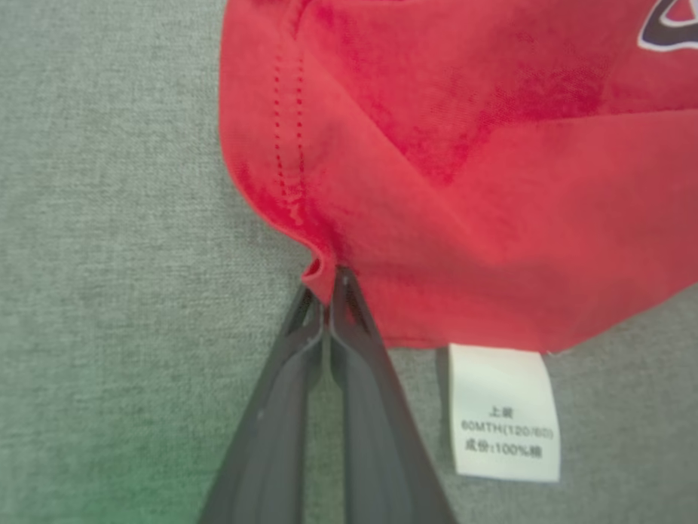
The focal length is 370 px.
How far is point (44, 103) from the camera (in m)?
0.113
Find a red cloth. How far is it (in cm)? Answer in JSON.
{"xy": [491, 138], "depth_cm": 12.4}
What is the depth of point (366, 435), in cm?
6.3
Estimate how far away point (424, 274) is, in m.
0.105
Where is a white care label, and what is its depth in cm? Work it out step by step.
Pixel: (504, 424)
Endpoints: (503, 349), (506, 479)
Apparent size = sqrt((506 - 503)**2 + (479 - 349)**2) = 130 px
Real size ~ 3.4 cm
Depth = focal length * real size / apparent size = 370 * 3.4 / 130 = 9.7 cm
